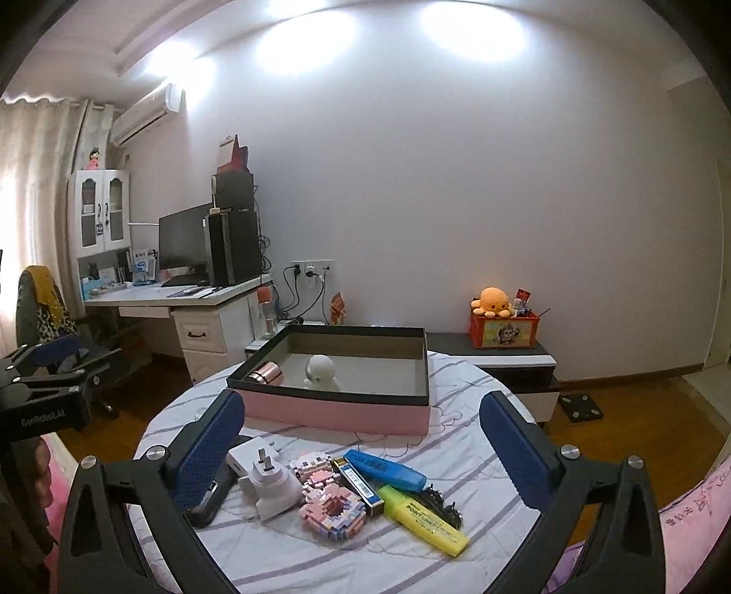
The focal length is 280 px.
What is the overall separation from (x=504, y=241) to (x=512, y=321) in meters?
0.424

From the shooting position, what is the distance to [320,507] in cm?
20.6

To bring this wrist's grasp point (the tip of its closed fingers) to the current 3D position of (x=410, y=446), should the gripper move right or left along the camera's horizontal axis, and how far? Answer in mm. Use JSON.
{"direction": "right", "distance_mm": 59}

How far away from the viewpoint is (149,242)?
1734 mm

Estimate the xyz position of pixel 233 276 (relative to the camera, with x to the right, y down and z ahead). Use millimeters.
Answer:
(-613, -179, 1262)

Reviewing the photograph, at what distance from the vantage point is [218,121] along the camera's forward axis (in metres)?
1.357

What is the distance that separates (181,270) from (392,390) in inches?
71.82

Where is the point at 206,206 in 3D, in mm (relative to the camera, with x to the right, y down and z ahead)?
(-881, -612, 1368)

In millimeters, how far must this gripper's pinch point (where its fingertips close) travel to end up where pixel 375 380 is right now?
342

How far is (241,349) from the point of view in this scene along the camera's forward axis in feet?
4.169

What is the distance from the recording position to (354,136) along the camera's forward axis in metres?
1.269

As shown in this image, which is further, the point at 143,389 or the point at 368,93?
the point at 143,389

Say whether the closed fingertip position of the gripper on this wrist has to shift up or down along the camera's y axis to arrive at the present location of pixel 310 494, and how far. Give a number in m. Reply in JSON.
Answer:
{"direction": "down", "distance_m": 0.134}

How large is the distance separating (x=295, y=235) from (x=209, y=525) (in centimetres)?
146.7

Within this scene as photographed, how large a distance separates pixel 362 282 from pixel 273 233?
58.3 centimetres

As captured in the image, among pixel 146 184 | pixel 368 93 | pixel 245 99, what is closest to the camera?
pixel 368 93

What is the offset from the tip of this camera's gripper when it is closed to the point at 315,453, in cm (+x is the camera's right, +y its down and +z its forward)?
(-4.9, 11.4, 14.7)

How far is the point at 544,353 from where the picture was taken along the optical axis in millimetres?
1120

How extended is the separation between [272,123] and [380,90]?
642 millimetres

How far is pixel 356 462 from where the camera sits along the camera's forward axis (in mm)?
273

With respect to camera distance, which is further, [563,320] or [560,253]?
[563,320]

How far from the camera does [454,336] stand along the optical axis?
1411 millimetres

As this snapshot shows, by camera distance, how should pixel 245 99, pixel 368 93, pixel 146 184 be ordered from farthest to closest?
1. pixel 146 184
2. pixel 245 99
3. pixel 368 93

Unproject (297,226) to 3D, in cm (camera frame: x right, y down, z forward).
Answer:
(-34.1, -47.5, 147.1)

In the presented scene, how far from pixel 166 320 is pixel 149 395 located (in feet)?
2.114

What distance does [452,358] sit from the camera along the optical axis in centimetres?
52.0
